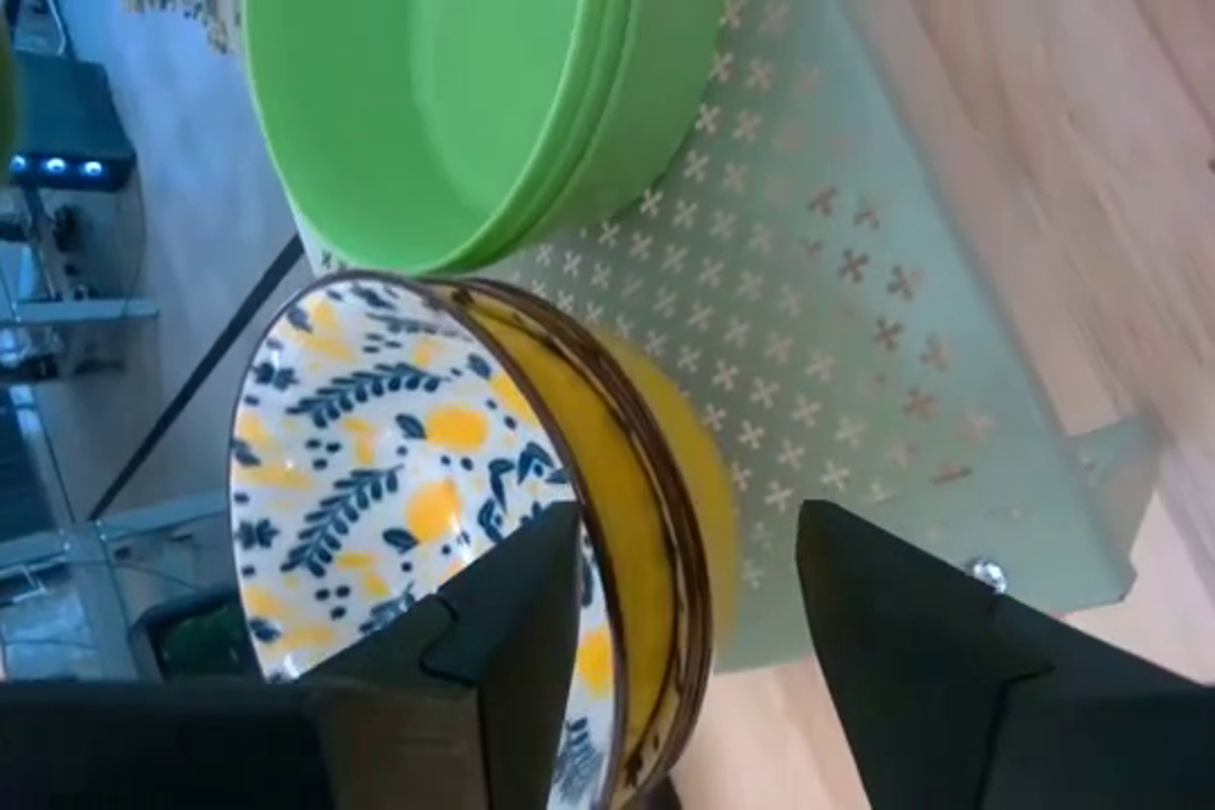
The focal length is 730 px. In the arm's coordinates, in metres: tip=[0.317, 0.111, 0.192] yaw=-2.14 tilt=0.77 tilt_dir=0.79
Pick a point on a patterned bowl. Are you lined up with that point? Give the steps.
Patterned bowl: pixel (388, 529)
Where the gripper would land if lowered vertically: (888, 455)
Offset right in the image ≈ -0.103 m
Offset up in the image ≈ -0.026 m
Image right, in the arm's axes = (cos(yaw), sin(yaw)) = (cos(-2.14), sin(-2.14)) = (-0.539, -0.842)
Image up, in the arm's axes = (-sin(yaw), cos(yaw)) = (0.842, -0.539)
Move = offset right * image right + offset up * image up = -0.103 * (-0.539, -0.842) + (-0.026) * (0.842, -0.539) = (0.034, 0.101) m
New position = tip + move = (0.317, 0.111) + (0.034, 0.101) = (0.351, 0.212) m
Length of the move = sqrt(0.034^2 + 0.101^2) = 0.107 m
Lined up (within 0.02 m)? 0.107 >= 0.02, so no
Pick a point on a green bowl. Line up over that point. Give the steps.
Green bowl: pixel (478, 113)
Where the gripper would land if lowered vertically: (888, 455)
Offset right in the image ≈ -0.111 m
Offset up in the image ≈ 0.081 m
Image right, in the arm's axes = (cos(yaw), sin(yaw)) = (cos(-2.14), sin(-2.14)) = (-0.539, -0.842)
Image up, in the arm's axes = (-sin(yaw), cos(yaw)) = (0.842, -0.539)
Move = offset right * image right + offset up * image up = -0.111 * (-0.539, -0.842) + 0.081 * (0.842, -0.539) = (0.128, 0.050) m
New position = tip + move = (0.317, 0.111) + (0.128, 0.050) = (0.445, 0.161) m
Length of the move = sqrt(0.128^2 + 0.050^2) = 0.137 m
Lined up before the move (within 0.02 m)? 0.137 >= 0.02, so no
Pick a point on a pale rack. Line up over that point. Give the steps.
Pale rack: pixel (849, 338)
Where the gripper would land if lowered vertically: (888, 455)
Offset right in the image ≈ -0.011 m
Offset up in the image ≈ 0.025 m
Image right, in the arm's axes = (cos(yaw), sin(yaw)) = (cos(-2.14), sin(-2.14)) = (-0.539, -0.842)
Image up, in the arm's axes = (-sin(yaw), cos(yaw)) = (0.842, -0.539)
Move = offset right * image right + offset up * image up = -0.011 * (-0.539, -0.842) + 0.025 * (0.842, -0.539) = (0.027, -0.004) m
New position = tip + move = (0.317, 0.111) + (0.027, -0.004) = (0.344, 0.107) m
Length of the move = sqrt(0.027^2 + (-0.004)^2) = 0.027 m
Lined up before the move (within 0.02 m)? 0.027 >= 0.02, so no
